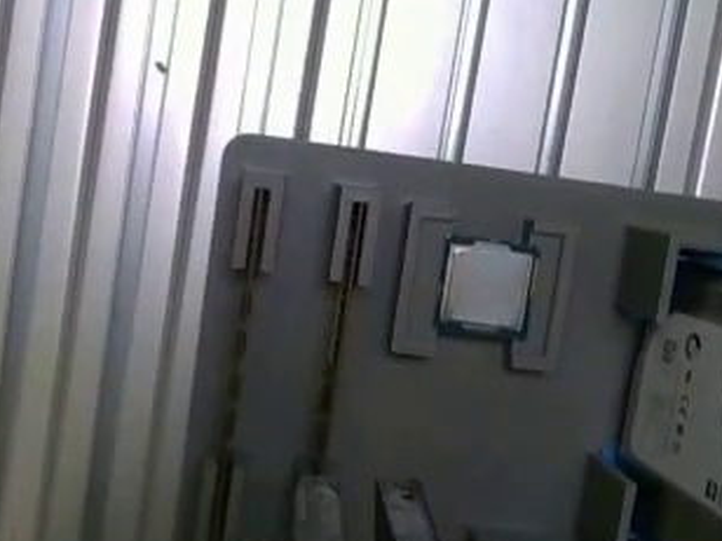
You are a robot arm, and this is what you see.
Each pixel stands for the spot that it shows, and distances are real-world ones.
[request] Can you measure pixel x=627, y=207 to pixel x=19, y=485?
[reply] Approx. 10.4 inches.
[request] Compute the depth of pixel x=19, y=485 in camera coordinates.
[reply] Approx. 14.3 inches.
[request] Tell me the distance between the camera and pixel x=26, y=186.
[reply] Approx. 13.8 inches.
[request] So how far away from us is pixel x=716, y=394 in this picture?
[reply] Approx. 12.5 inches.
[request] For the log: distance between pixel x=104, y=413 and pixel x=26, y=186?
[reply] Approx. 3.7 inches.
